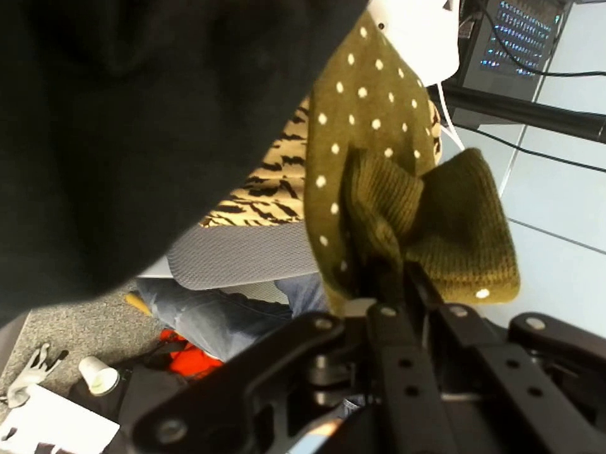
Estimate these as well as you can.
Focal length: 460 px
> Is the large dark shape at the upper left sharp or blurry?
Blurry
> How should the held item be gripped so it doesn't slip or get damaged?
Pinch the fabric firmly without yanking.
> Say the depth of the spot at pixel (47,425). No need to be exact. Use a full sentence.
As far as I can tell, the spot at pixel (47,425) is 1.5 m from the camera.
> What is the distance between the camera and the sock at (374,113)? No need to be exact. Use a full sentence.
The sock at (374,113) has a depth from the camera of 0.2 m.
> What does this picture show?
A black gripper holds an olive-green fabric item with white dots, with tiger-striped fabric behind it and a person's jeans and a cluttered floor visible below.
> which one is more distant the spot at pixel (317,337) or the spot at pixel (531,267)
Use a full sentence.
Between the spot at pixel (317,337) and the spot at pixel (531,267), the more distant from the lens is the spot at pixel (531,267).
